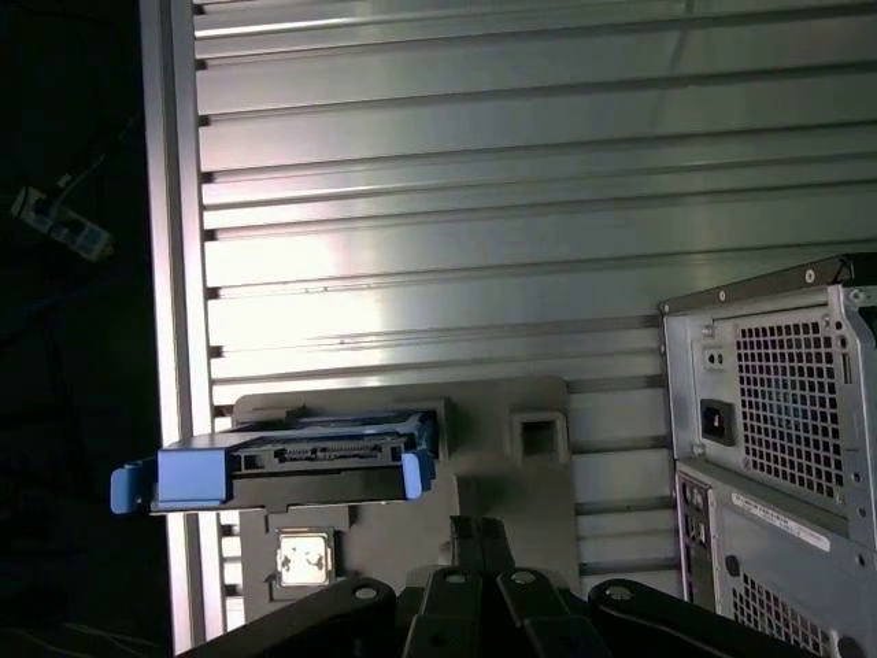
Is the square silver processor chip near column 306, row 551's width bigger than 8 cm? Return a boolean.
False
